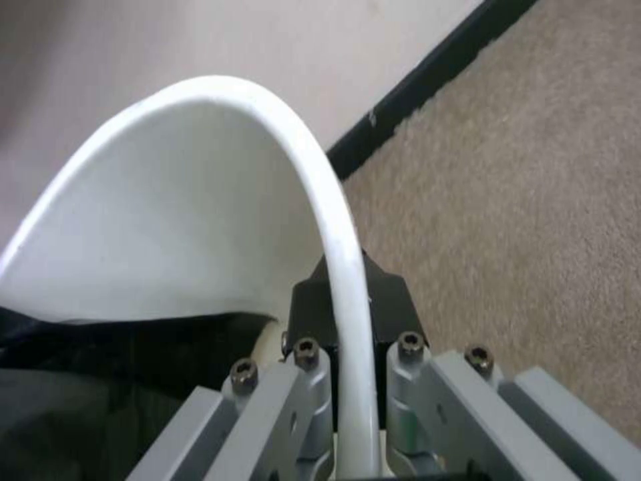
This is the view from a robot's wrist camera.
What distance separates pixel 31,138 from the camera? 13.6 inches.
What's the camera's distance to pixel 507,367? 13.0 inches.
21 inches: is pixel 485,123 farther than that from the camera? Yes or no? No.
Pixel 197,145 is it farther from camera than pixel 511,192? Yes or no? No.
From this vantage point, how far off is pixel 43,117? 13.3 inches.
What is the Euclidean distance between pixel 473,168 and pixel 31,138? 19.9 inches.
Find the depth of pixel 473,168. 16.3 inches.
